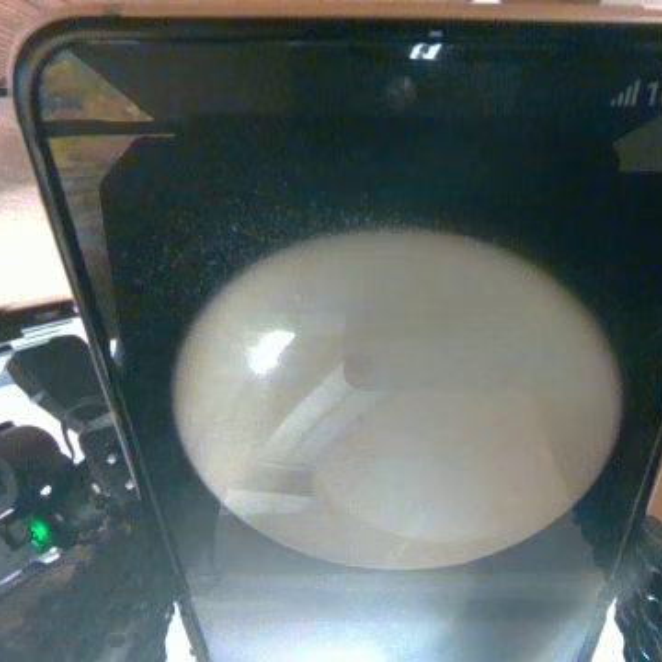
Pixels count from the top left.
Am I, at my fingertips, closer than 0.09 meters to the phone?
Options: No | Yes

Yes

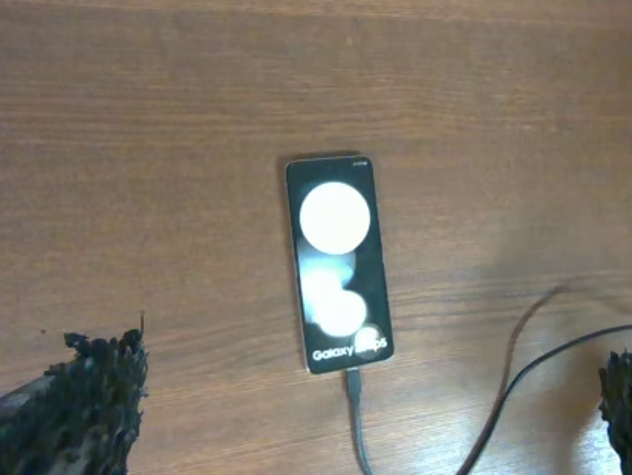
Am I, at my fingertips, closer than 0.1 meters to the phone located at (337, 264)?
Options: Yes | No

No

